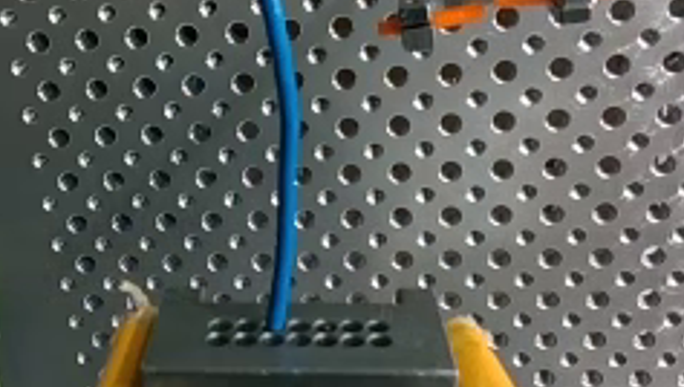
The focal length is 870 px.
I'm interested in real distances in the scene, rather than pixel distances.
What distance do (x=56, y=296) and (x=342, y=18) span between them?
0.593ft

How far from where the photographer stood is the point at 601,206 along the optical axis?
358 mm

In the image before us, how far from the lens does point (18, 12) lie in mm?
335

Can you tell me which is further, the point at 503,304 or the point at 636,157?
the point at 503,304

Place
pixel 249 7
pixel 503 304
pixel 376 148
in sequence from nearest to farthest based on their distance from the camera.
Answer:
pixel 249 7
pixel 376 148
pixel 503 304

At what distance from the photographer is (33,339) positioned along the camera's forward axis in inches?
15.71

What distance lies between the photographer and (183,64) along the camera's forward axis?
0.34 meters

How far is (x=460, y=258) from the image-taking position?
1.206ft

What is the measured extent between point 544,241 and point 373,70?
10.0cm

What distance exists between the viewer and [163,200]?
36.5 cm

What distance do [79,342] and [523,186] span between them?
0.698ft

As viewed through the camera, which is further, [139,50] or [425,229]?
[425,229]

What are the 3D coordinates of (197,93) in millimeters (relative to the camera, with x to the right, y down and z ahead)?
(-58, -40, 346)

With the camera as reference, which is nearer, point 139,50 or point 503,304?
point 139,50

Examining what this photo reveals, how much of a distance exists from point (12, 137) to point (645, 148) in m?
0.25

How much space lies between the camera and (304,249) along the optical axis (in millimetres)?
370

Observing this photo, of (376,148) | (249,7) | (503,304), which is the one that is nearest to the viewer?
(249,7)

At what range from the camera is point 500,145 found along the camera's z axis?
345mm

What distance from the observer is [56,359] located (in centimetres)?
40.3

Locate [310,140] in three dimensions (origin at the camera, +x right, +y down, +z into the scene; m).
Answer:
(-0.013, -0.021, 0.348)

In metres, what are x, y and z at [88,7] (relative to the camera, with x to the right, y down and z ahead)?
(-0.098, -0.072, 0.332)

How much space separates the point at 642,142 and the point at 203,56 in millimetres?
173

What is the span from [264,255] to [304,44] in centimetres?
9.6
